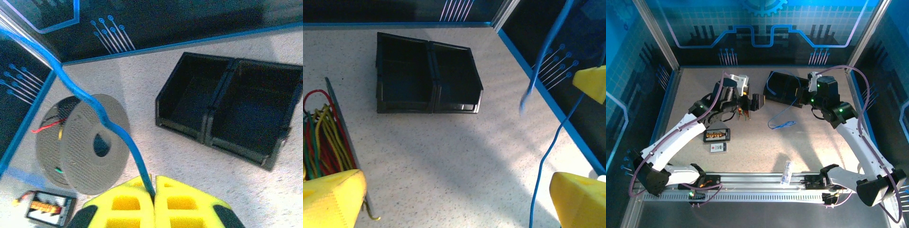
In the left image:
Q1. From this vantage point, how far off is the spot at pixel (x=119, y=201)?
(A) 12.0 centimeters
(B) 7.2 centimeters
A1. (B)

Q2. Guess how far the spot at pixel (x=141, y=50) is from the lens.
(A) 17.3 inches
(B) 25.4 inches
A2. (B)

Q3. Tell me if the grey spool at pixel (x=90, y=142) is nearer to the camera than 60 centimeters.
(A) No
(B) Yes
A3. (B)

